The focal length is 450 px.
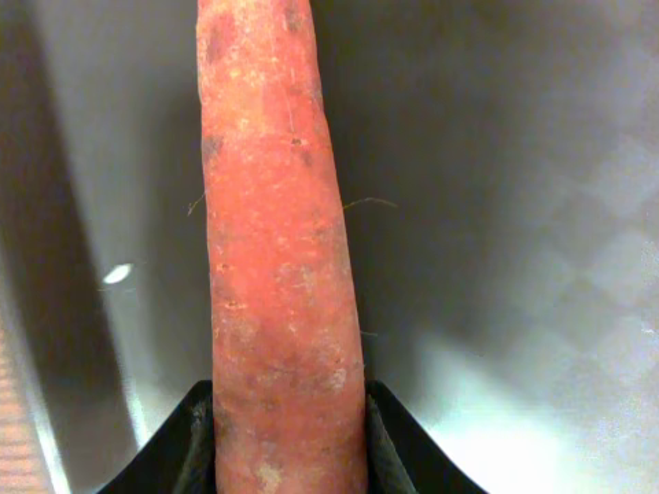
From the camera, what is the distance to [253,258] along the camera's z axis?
72 mm

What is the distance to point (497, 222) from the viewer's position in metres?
0.090

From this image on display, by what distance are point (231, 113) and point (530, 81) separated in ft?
0.181

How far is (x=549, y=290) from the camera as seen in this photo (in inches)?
3.64

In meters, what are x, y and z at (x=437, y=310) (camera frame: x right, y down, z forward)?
(0.022, 0.013, 0.093)

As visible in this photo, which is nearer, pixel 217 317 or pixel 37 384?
pixel 217 317

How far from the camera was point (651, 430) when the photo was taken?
3.86 inches

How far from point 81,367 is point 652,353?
4.81 inches

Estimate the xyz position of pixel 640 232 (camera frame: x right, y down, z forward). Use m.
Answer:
(0.060, -0.003, 0.090)

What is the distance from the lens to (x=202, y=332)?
95 mm

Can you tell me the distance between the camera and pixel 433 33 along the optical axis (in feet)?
0.273

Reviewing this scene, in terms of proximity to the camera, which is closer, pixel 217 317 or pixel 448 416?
pixel 217 317

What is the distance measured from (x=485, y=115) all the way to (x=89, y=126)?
0.078 m

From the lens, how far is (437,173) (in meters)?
0.088

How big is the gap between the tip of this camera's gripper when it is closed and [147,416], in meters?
0.034

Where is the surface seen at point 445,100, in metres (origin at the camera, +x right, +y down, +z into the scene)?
(0.022, -0.027, 0.086)

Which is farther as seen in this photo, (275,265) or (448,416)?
(448,416)

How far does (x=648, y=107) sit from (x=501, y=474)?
0.079 m

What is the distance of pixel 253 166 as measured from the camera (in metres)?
0.072

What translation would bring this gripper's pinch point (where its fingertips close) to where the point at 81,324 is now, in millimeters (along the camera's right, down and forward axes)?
(-47, -16, 1)

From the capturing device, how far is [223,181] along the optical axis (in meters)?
0.073

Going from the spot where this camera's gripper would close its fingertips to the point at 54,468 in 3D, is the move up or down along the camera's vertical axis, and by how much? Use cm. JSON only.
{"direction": "down", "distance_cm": 2.1}

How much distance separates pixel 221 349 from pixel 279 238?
2.2cm

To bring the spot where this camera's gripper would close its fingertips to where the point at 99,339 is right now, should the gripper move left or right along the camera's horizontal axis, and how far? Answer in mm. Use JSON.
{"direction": "left", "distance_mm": 43}

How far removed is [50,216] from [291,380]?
0.063m
